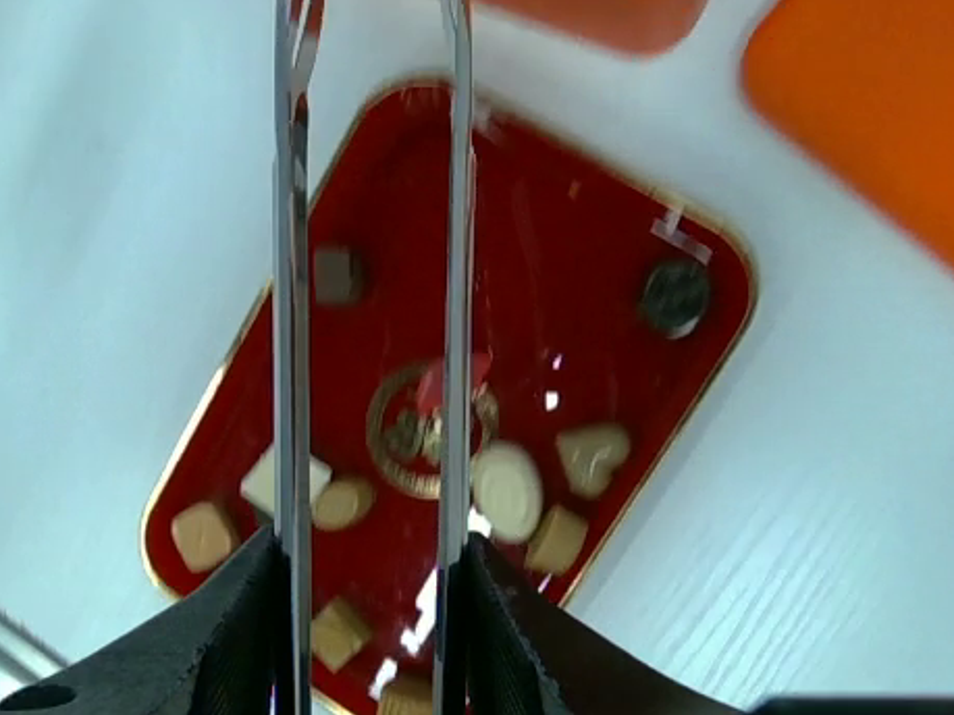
Estimate the straight-line distance from the gripper tips to the orange box at 634,5. Give it in meters. Answer: 0.220
Determine how far the end effector tips are from the dark red tray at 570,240. Give it in meters. Answer: 0.208
